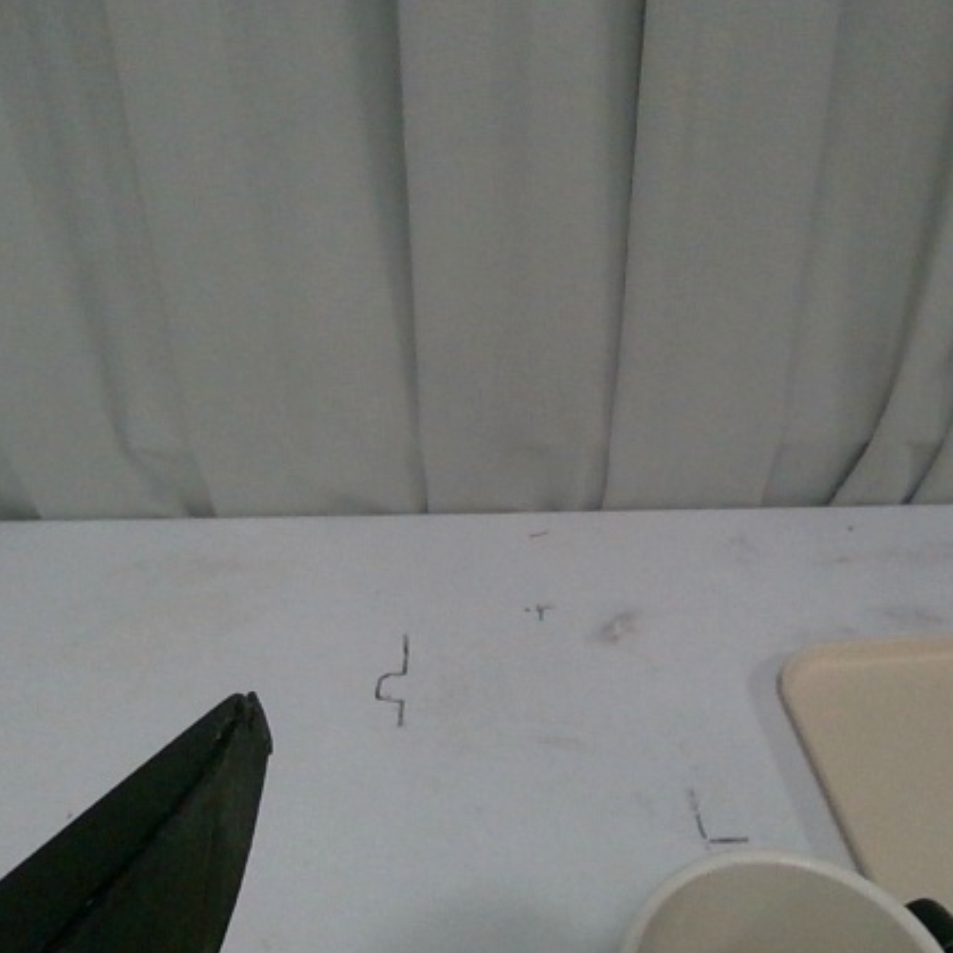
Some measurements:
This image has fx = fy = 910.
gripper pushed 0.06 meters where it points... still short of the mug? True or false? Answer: true
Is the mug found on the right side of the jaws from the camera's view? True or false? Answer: true
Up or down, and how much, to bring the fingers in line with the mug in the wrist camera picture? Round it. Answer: down by 0.21 meters
